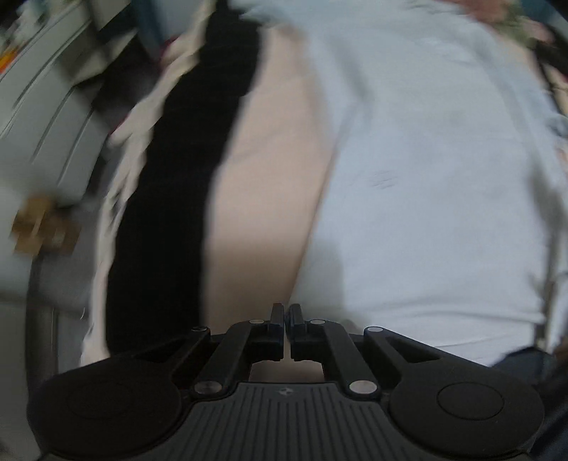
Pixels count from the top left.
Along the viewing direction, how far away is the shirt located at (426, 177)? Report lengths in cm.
Approximately 23.0 centimeters.

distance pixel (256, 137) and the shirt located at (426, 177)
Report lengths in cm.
Approximately 16.9 centimeters.

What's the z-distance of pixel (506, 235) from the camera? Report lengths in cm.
Approximately 21.3 centimeters.

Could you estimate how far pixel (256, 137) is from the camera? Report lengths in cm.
Approximately 23.2 centimeters.

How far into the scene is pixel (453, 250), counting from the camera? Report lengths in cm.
Approximately 20.6 centimeters.

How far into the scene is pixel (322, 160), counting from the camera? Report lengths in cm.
Approximately 22.9 centimeters.

